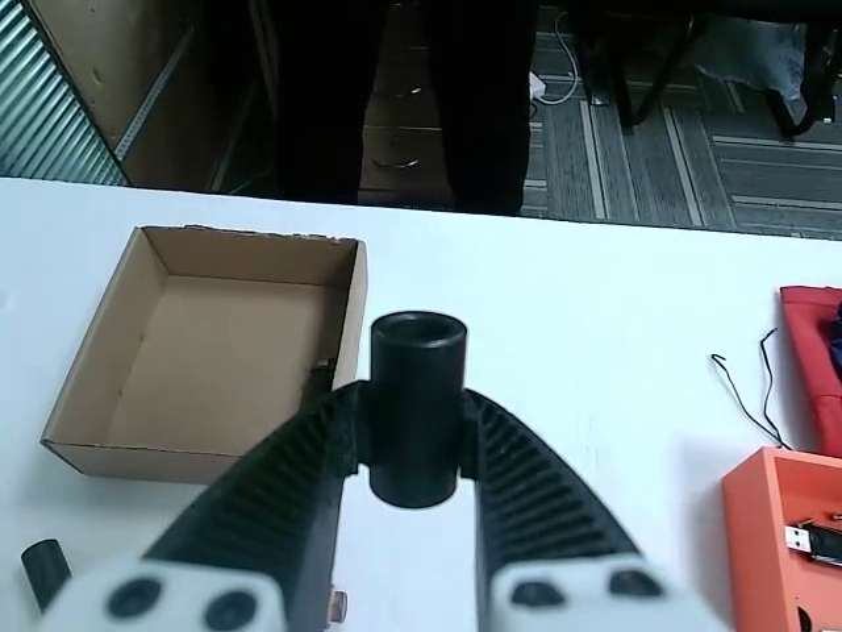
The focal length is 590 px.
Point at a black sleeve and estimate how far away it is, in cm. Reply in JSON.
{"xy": [419, 382], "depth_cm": 13.1}
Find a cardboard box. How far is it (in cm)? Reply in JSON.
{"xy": [199, 464], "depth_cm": 31.3}
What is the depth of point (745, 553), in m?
0.312
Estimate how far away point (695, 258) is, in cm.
44.3
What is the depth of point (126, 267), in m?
0.372
